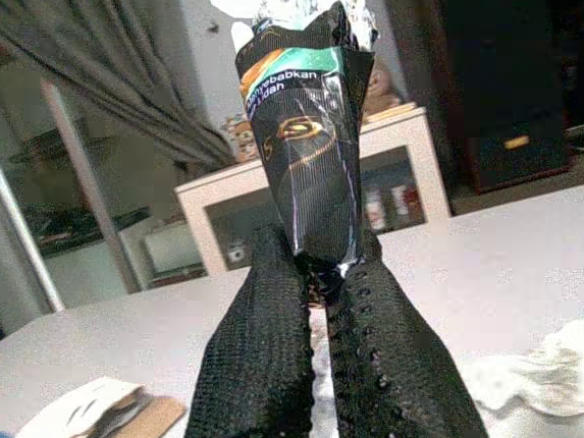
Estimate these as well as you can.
- I need to know: is the dark snack wrapper at (309,167) nearer the camera than the crumpled white tissue at (539,374) is? (yes/no)
- Yes.
- The point at (240,16) or the point at (139,75), which one's closer?
- The point at (240,16).
- What's the depth to the point at (180,194)?
- 117.7 centimetres.
- What's the depth of the point at (281,195) in this frame?
- 9.8 centimetres.
- Quick one: the point at (281,60) or the point at (205,226), which is farther out from the camera?
- The point at (205,226).
- Estimate the camera's range to the point at (280,130).
- 11.0 centimetres.
